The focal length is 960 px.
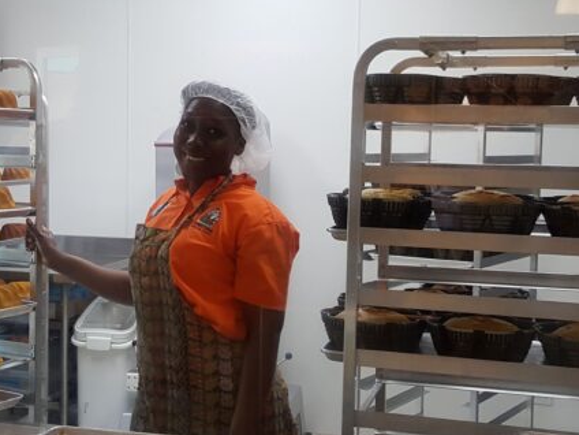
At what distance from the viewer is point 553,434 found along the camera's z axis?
1449 mm

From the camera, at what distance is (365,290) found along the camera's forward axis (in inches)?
76.5

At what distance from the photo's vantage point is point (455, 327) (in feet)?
6.58

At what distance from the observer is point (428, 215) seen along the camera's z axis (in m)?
2.03

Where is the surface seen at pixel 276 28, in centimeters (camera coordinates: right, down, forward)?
(-3, -38, 192)

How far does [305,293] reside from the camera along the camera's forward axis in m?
1.97

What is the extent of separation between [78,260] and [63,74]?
431mm

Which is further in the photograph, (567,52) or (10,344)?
(10,344)

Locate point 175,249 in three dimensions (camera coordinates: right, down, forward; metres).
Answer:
(-0.23, 0.06, 1.91)

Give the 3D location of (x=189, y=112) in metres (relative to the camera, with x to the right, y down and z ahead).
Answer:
(-0.20, -0.21, 1.91)

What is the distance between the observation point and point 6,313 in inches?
86.0

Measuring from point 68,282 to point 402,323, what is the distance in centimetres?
74

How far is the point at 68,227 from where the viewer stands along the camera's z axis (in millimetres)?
2082

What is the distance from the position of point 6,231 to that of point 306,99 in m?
0.76

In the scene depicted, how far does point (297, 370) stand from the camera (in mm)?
2007

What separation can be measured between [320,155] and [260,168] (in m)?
0.14

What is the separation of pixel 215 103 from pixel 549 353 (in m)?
0.85

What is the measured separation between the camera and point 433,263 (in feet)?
7.22

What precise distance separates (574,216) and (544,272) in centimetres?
14
